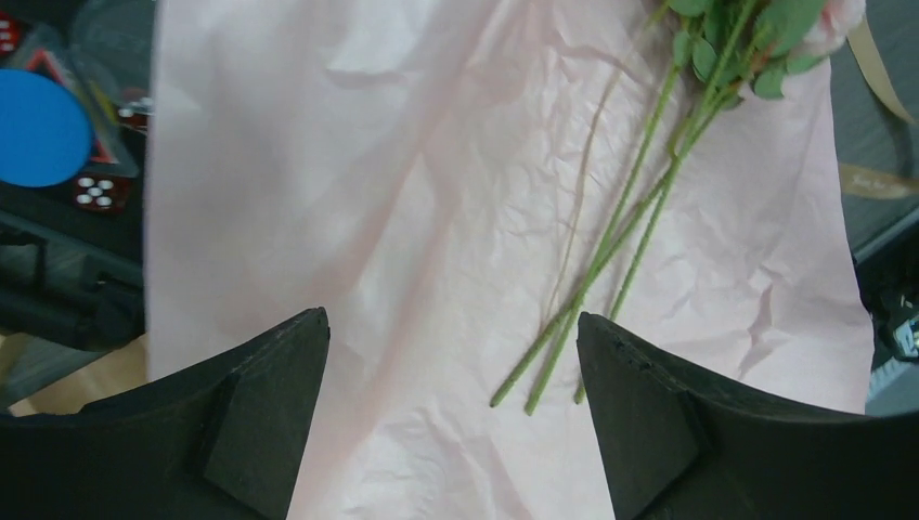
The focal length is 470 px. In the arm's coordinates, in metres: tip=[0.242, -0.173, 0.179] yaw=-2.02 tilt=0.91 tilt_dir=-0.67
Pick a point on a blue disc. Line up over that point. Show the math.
Blue disc: pixel (46, 130)
Spot straight below the gripper: (396, 294)
Gap right in the picture ≈ -0.158 m
Gap up in the picture ≈ 0.076 m
Picture right, in the arm's axes = (cos(yaw), sin(yaw)) = (cos(-2.02), sin(-2.02)) = (-0.434, -0.901)
Picture up, in the arm's axes = (-sin(yaw), cos(yaw)) = (0.901, -0.434)
Move = gap right · picture right + gap up · picture up = -0.158 · (-0.434, -0.901) + 0.076 · (0.901, -0.434) = (0.137, 0.109) m
Target = tip + move = (0.242, -0.173) + (0.137, 0.109) = (0.379, -0.064) m
Distance to move = √(0.137² + 0.109²) = 0.175 m
Already lined up (within 0.02 m)? 0.175 ≥ 0.02, so no
